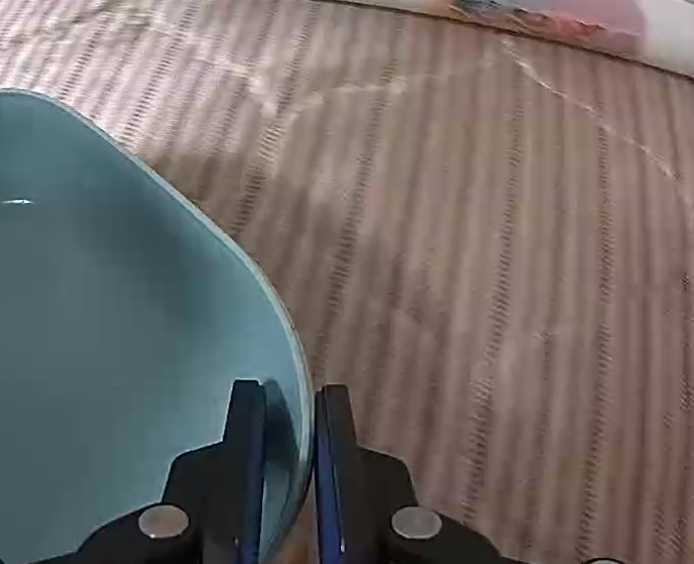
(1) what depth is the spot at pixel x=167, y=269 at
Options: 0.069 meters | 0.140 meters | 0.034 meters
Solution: 0.140 meters
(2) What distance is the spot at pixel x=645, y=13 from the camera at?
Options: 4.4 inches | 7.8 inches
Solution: 7.8 inches
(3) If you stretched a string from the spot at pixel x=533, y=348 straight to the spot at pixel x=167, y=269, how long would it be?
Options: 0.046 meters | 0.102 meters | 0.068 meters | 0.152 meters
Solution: 0.102 meters
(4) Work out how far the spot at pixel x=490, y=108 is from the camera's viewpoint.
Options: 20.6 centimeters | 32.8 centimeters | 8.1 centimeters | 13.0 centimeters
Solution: 20.6 centimeters
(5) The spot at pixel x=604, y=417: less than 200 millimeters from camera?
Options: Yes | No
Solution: Yes
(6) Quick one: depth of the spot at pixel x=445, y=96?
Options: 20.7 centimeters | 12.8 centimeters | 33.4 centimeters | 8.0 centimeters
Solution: 20.7 centimeters
